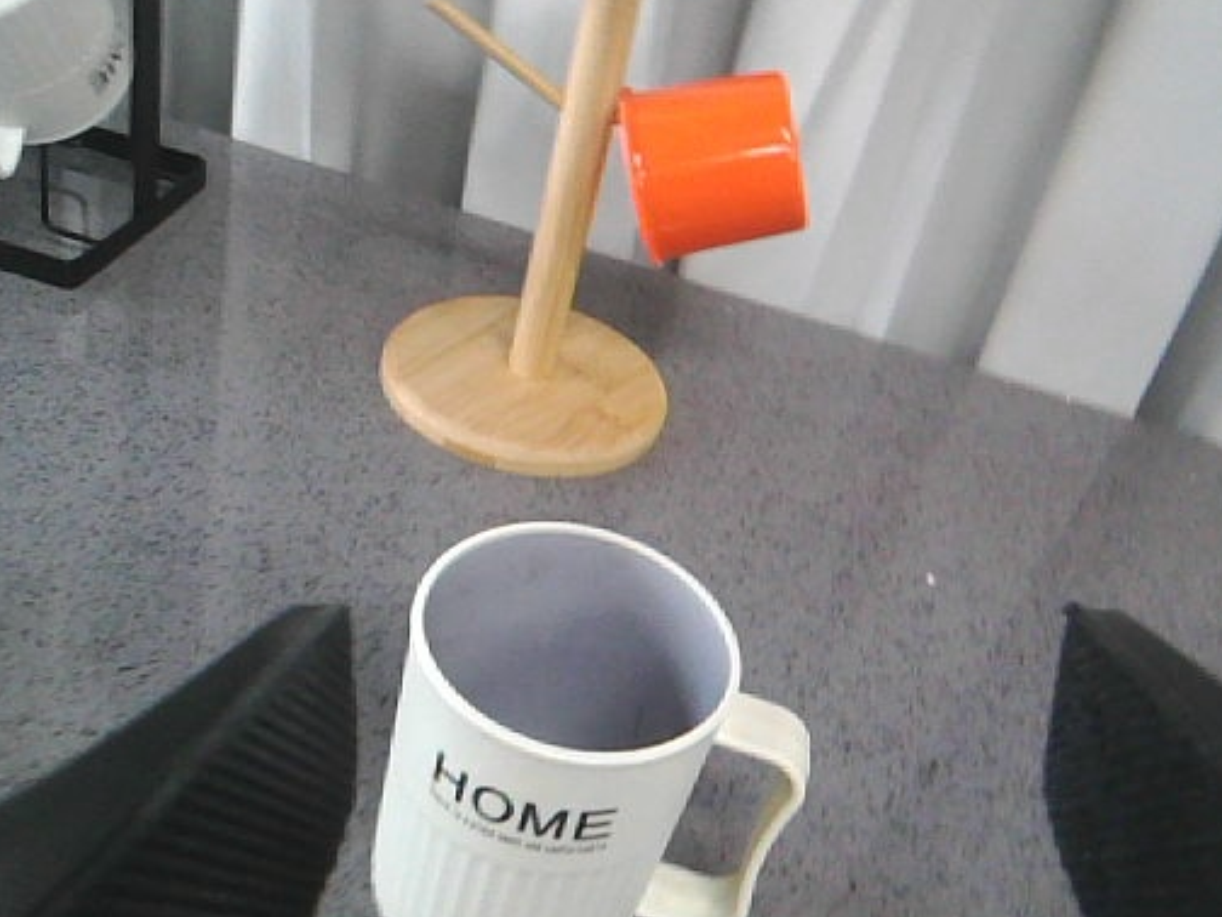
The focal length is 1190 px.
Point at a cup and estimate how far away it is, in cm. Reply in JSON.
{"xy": [570, 687], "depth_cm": 35.3}
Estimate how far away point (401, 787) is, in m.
0.295
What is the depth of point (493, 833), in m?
0.278
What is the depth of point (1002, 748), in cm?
44.3
